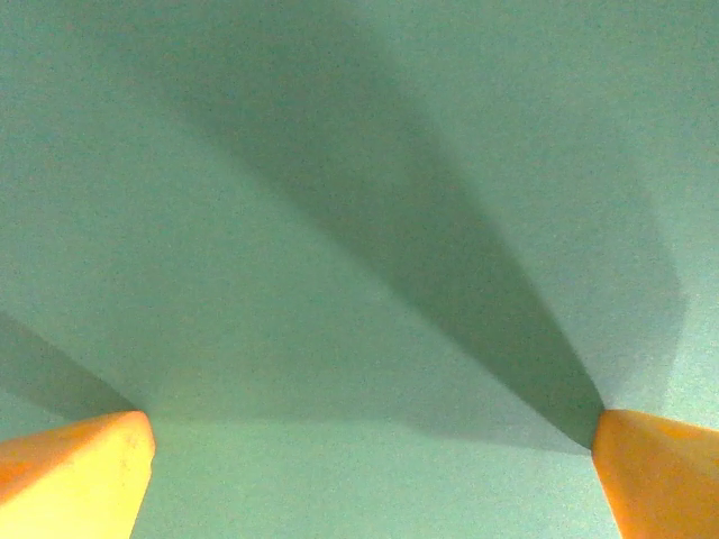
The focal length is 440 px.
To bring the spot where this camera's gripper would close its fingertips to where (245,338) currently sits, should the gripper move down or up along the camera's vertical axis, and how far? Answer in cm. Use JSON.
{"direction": "up", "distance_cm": 2.2}

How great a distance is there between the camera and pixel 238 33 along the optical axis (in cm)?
6.5

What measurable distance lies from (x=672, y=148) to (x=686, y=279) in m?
0.024

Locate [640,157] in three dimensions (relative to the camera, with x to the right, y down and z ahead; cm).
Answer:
(4.5, -1.8, 7.1)

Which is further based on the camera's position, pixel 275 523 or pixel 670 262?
pixel 275 523

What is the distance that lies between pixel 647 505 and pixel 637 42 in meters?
0.077

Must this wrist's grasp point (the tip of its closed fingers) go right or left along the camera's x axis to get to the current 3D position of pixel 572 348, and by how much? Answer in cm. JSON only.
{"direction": "right", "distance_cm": 3.9}

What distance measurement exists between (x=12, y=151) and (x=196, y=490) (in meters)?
0.078

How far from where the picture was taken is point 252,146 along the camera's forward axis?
0.071 meters

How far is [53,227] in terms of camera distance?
0.251 feet

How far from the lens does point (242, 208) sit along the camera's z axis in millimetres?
75

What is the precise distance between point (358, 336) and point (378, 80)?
0.045m

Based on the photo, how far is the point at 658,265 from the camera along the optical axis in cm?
7.8

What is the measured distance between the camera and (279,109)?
69mm

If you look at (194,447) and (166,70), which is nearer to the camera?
(166,70)

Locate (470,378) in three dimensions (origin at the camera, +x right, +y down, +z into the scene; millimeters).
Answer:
(21, 22, 87)

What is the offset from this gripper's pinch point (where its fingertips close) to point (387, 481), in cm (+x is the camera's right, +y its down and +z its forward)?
(0.4, 1.2, 0.5)

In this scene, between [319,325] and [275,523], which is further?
[275,523]

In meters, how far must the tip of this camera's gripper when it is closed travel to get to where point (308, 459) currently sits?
0.015

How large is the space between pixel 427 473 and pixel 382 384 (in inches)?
1.01

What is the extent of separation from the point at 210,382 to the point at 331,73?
62 mm

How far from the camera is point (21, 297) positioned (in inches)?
3.22

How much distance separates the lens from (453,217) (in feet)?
0.246

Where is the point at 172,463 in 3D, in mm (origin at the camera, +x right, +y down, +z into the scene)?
(-43, 43, 96)

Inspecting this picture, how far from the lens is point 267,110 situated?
0.069 meters
